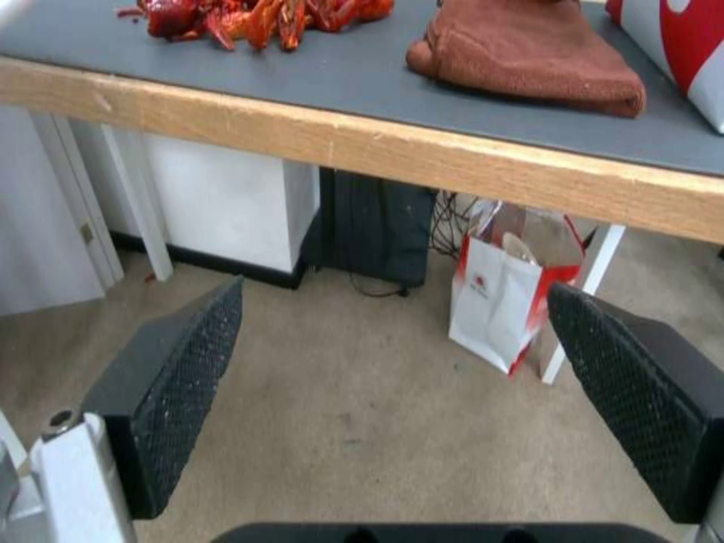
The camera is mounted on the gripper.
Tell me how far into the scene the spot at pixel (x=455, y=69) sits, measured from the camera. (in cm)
23.1
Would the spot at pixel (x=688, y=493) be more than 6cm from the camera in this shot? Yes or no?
Yes
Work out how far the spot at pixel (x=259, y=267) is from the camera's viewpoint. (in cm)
120.1
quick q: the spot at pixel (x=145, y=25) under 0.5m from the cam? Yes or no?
Yes
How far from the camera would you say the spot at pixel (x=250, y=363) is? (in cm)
104.7
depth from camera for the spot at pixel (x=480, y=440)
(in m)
0.926
